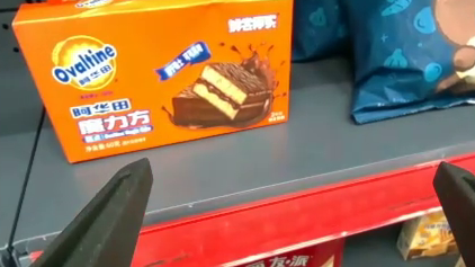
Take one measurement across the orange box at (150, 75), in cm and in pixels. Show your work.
Physical size: about 17.9 cm
Edge pixels: (35, 85), (290, 63)
Size in pixels = sqrt((290 - 35)^2 + (85 - 63)^2) = 256 px
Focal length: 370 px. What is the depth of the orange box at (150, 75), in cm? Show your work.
Depth = focal length * physical size / size in pixels = 370 * 17.9 / 256 = 25.9 cm
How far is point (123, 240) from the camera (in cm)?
9.7
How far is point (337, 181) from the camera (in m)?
0.274
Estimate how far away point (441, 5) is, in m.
0.288
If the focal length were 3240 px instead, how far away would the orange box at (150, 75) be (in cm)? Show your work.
Depth = focal length * physical size / size in pixels = 3240 * 17.9 / 256 = 226.5 cm
